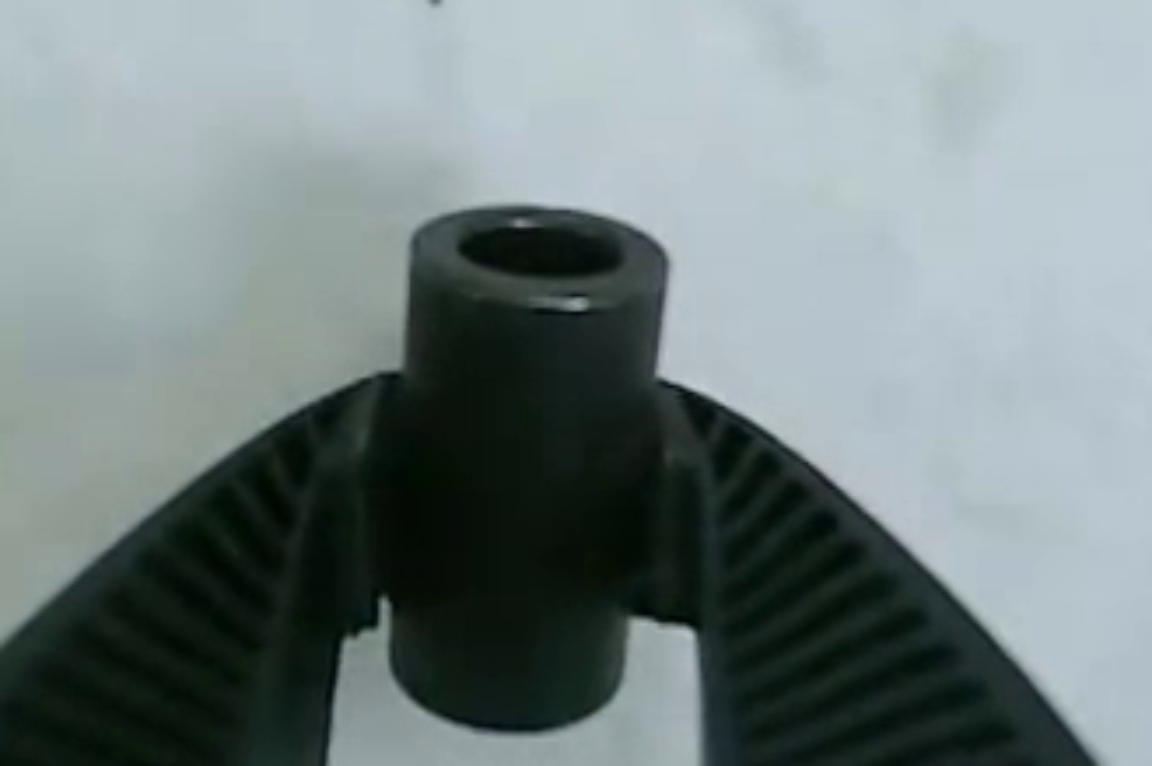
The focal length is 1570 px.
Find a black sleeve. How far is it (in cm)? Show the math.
Location: (533, 456)
Endpoints: (507, 206), (540, 730)
Apparent size = sqrt((540 - 507)^2 + (730 - 206)^2) = 525 px
True size ≈ 4.1 cm
Distance from the camera = focal length * true size / apparent size = 1570 * 4.1 / 525 = 12.3 cm
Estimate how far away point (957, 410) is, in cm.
14.2
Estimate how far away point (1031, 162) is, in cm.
13.8
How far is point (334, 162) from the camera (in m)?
0.14
